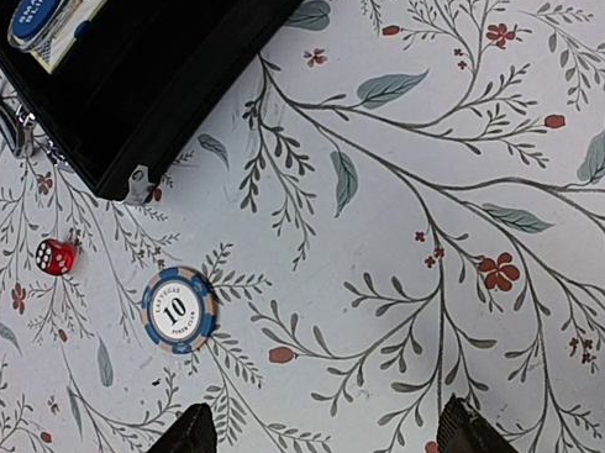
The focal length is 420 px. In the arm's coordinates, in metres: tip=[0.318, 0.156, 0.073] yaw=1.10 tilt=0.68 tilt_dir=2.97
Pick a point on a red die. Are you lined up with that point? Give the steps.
Red die: at (54, 257)
Going straight down, the gripper lands at: (366, 374)
Error right in the picture ~ -0.160 m
Error up in the picture ~ 0.049 m
Picture right, in the arm's axes = (cos(yaw), sin(yaw)) = (cos(1.10), sin(1.10)) = (0.454, 0.891)
Picture up, in the arm's axes = (-sin(yaw), cos(yaw)) = (-0.891, 0.454)
Move = error right * picture right + error up * picture up = -0.160 * (0.454, 0.891) + 0.049 * (-0.891, 0.454) = (-0.116, -0.120) m
New position = tip + move = (0.318, 0.156) + (-0.116, -0.120) = (0.202, 0.036) m
Distance to move = sqrt((-0.116)**2 + (-0.120)**2) = 0.167 m
Lined up (within 0.02 m)? 0.167 >= 0.02, so no
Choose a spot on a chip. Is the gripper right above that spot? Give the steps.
Chip: at (178, 303)
Going straight down, the gripper lands at: (366, 374)
Error right in the picture ~ -0.083 m
Error up in the picture ~ 0.028 m
Picture right, in the arm's axes = (cos(yaw), sin(yaw)) = (cos(1.10), sin(1.10)) = (0.454, 0.891)
Picture up, in the arm's axes = (-sin(yaw), cos(yaw)) = (-0.891, 0.454)
Move = error right * picture right + error up * picture up = -0.083 * (0.454, 0.891) + 0.028 * (-0.891, 0.454) = (-0.063, -0.061) m
New position = tip + move = (0.318, 0.156) + (-0.063, -0.061) = (0.255, 0.095) m
Distance to move = sqrt((-0.063)**2 + (-0.061)**2) = 0.088 m
Lined up (within 0.02 m)? 0.088 >= 0.02, so no
